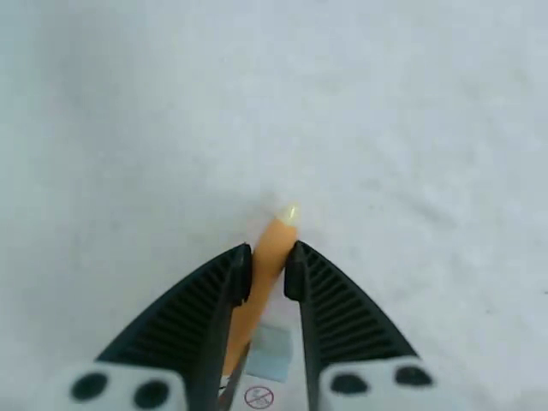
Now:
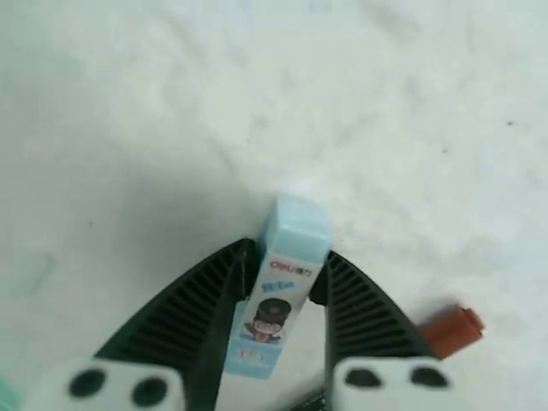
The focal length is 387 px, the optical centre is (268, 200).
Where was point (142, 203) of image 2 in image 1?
hidden
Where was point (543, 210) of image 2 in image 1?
out of view
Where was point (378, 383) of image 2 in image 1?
on the gripper
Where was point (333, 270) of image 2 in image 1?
on the gripper
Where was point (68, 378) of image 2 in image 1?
on the gripper
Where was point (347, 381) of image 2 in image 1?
on the gripper
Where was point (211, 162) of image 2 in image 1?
hidden
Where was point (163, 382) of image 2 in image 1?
on the gripper
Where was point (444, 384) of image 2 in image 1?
on the gripper
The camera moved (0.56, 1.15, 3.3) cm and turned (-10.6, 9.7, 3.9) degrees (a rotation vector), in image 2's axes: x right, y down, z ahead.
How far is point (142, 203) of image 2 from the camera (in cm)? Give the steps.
In image 1: hidden, so can't triangulate
Depth ≈ 13.9 cm
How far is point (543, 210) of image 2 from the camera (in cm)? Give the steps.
In image 1: out of view, so can't triangulate
Depth ≈ 13.2 cm
